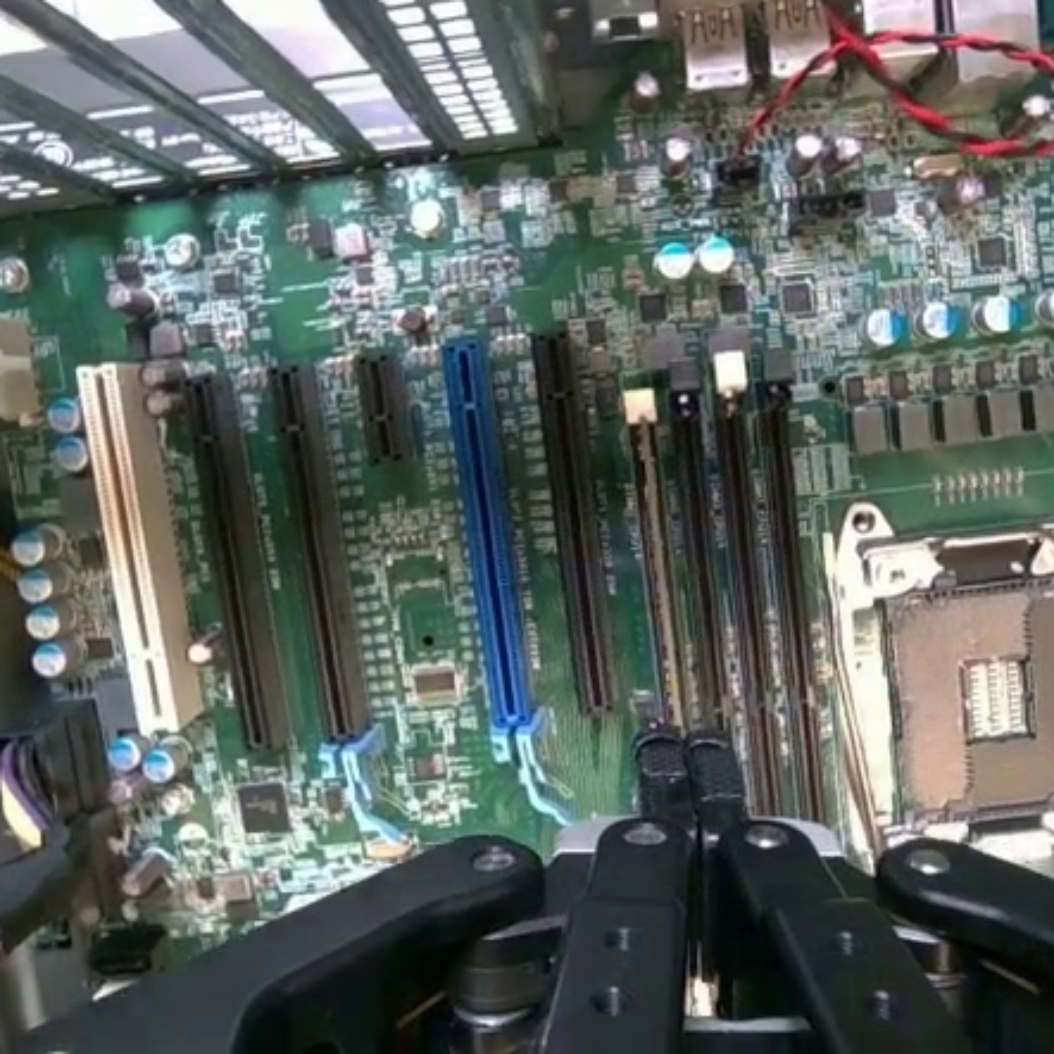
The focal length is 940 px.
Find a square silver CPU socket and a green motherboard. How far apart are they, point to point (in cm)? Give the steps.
Square silver CPU socket: pixel (1002, 688), depth ≈ 22.6 cm
Green motherboard: pixel (415, 362), depth ≈ 22.2 cm
Offset across the image ≈ 16.1 cm
Depth offset = 22.6 − 22.2 = 0.4 cm
Distance = √(offset across the image² + depth offset²) = √(16.1² + 0.4²) = 16.1 cm
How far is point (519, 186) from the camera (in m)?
0.217
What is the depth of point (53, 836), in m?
0.185
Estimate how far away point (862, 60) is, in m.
0.191
